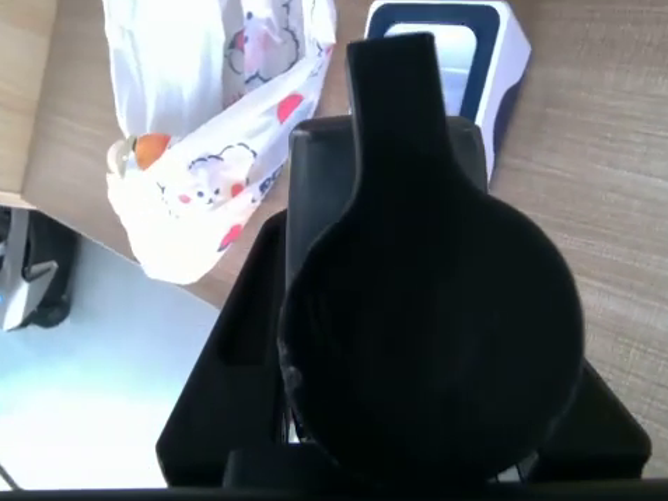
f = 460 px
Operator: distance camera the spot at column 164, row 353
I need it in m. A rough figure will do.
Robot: 1.53 meters, roughly.
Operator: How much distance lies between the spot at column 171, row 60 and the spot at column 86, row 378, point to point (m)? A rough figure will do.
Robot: That's roughly 1.64 meters.
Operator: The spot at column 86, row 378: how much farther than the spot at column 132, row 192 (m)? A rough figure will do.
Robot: Around 1.36 meters, I think.
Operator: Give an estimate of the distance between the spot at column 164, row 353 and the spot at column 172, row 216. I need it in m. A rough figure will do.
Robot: Looks like 1.29 meters.
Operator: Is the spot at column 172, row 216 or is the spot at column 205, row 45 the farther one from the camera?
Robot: The spot at column 205, row 45 is more distant.
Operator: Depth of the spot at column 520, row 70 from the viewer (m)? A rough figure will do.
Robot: Somewhere near 0.30 meters.
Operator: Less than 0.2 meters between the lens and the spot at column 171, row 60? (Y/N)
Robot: N.
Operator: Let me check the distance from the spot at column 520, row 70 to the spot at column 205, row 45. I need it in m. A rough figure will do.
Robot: Somewhere around 0.29 meters.
